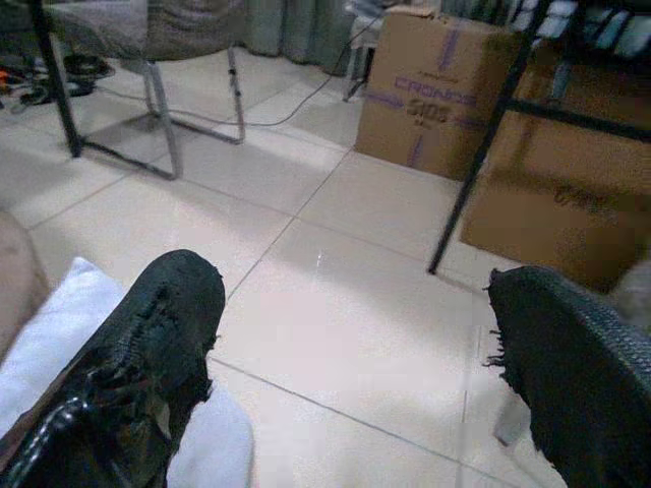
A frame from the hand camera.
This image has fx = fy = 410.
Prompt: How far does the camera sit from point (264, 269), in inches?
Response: About 41.0 in.

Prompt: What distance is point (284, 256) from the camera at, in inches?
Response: About 43.0 in.

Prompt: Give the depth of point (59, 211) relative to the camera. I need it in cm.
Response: About 112.0 cm.

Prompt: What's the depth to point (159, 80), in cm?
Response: About 116.8 cm.

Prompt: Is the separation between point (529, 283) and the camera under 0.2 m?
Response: Yes.

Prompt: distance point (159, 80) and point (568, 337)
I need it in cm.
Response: About 129.0 cm.

